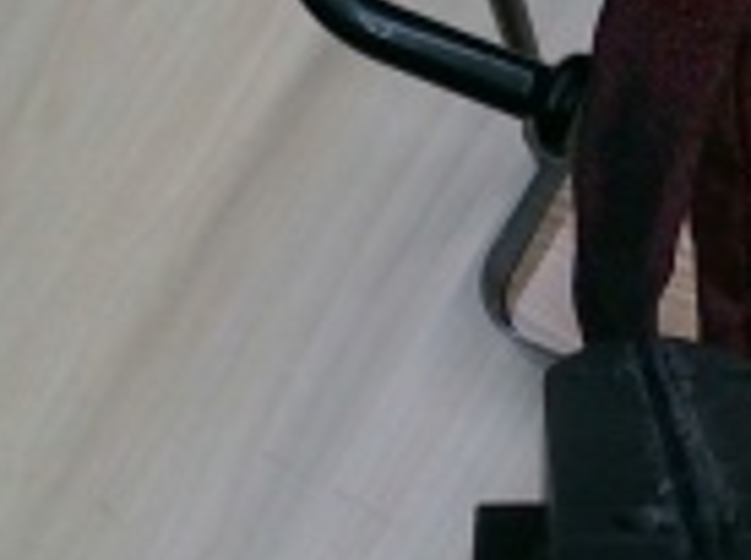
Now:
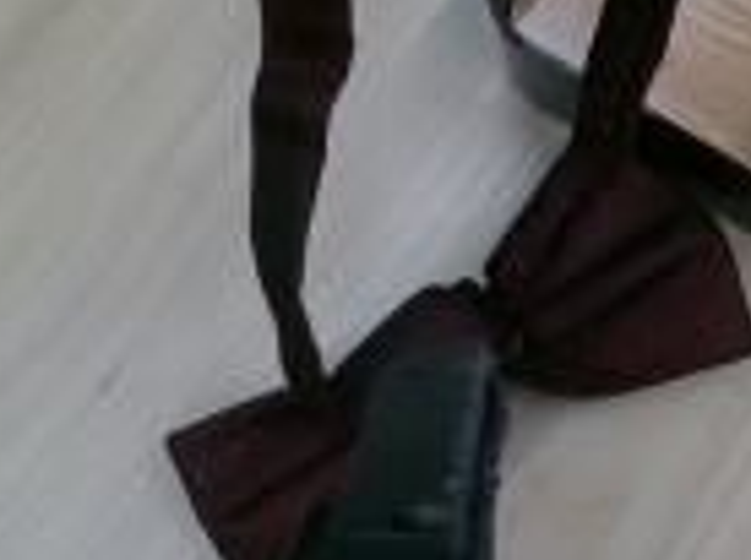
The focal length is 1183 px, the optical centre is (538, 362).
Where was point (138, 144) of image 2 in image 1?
[234, 428]
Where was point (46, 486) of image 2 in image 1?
out of view
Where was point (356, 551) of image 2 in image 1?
on the gripper
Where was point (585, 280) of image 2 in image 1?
hidden
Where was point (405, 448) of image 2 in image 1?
on the gripper
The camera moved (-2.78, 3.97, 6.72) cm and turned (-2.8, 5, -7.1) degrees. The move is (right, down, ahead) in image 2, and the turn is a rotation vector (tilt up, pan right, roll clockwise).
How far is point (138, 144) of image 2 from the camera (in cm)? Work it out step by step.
Same point in image 1: (234, 428)
Lens distortion: small
Corrected for the turn = (234, 428) rotated by (2.8, -5, 7.1) degrees = (119, 326)
Disparity in y = 326 − 144 = 182 px
Pixels from centre = 326 − 362 = -36 px
Depth = (focal length × move down − pixels from centre × move ahead) / disparity = (1183 × 3.97 − (-36) × 6.72) / 182 = (4696.51 − (-241.92)) / 182 = 4938.43 / 182 = 27.1 cm
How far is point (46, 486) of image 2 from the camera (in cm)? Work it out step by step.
Same point in image 1: out of view, so can't triangulate
Depth by eye ≈ 25.4 cm
